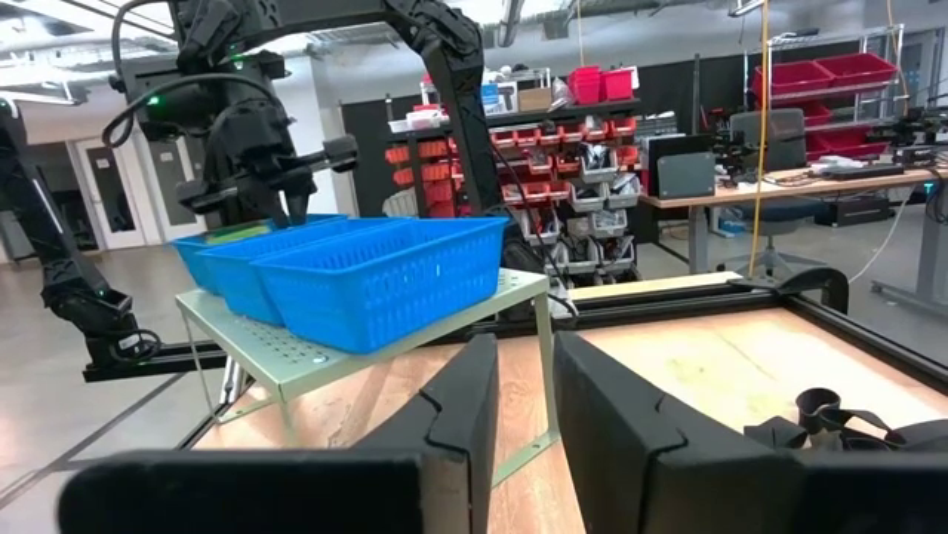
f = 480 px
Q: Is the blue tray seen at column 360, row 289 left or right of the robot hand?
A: Left, judging by the image.
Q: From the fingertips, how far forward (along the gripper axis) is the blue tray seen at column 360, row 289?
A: Something like 14.5 centimetres.
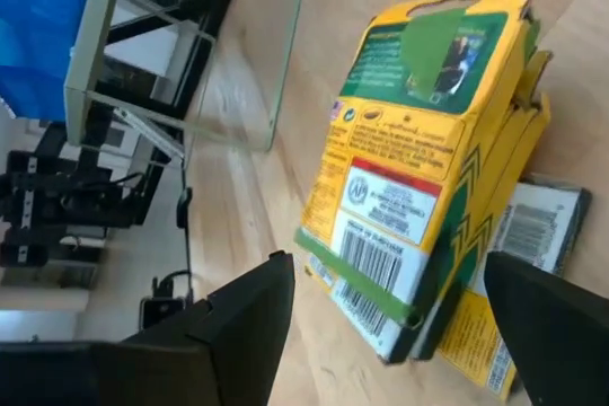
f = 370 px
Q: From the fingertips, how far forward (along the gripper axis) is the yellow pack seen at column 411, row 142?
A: Something like 1.6 centimetres.
